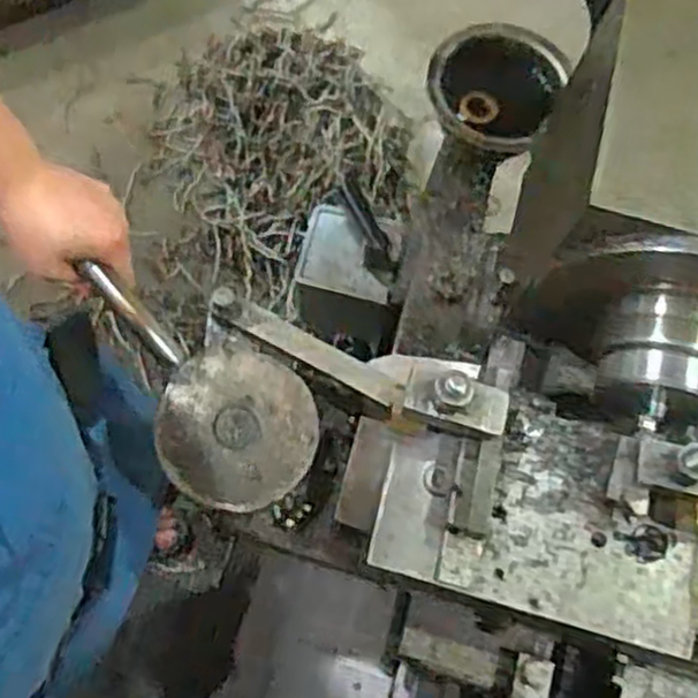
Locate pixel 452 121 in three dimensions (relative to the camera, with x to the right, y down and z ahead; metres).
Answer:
(0.093, -0.210, 0.775)

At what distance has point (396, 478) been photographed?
0.49 meters

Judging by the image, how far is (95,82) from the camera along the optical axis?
5.376 ft

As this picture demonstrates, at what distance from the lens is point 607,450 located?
49.9 cm

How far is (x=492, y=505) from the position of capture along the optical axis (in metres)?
0.48

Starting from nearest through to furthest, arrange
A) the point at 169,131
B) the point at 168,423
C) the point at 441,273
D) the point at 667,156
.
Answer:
the point at 667,156, the point at 168,423, the point at 441,273, the point at 169,131

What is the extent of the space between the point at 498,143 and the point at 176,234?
882 mm

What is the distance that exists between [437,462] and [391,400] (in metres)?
0.05

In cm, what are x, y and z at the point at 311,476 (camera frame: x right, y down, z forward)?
(-2.5, 8.0, 53.4)

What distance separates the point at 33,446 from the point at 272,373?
19.6 centimetres

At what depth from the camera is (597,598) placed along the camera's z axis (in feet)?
1.56

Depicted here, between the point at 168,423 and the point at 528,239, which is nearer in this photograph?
the point at 168,423

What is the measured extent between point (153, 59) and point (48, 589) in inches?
58.35

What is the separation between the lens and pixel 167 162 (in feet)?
5.13

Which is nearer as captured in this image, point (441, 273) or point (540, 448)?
point (540, 448)

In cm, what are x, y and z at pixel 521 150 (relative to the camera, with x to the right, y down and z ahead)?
(15.2, -17.8, 76.0)

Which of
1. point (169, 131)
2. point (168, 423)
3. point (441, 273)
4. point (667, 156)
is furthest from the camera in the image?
point (169, 131)

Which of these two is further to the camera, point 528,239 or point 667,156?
point 528,239

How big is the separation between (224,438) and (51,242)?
17.6 cm

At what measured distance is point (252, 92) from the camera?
5.093 feet

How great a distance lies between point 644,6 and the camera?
19.34 inches

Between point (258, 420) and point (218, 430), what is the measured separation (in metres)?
0.03

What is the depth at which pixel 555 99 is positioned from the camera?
0.69 m
